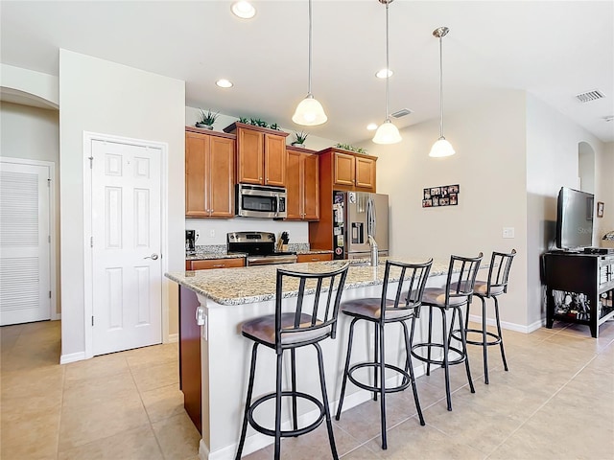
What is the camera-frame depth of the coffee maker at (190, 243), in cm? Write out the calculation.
Edge pixels: (190, 229), (190, 254)
Physical size parallel to the image plane ≈ 31.1 cm
Apparent size = 254 - 229 = 25 px
Focal length ≈ 330 px
Distance = focal length * physical size / apparent size = 330 * 31.1 / 25 = 410.5 cm
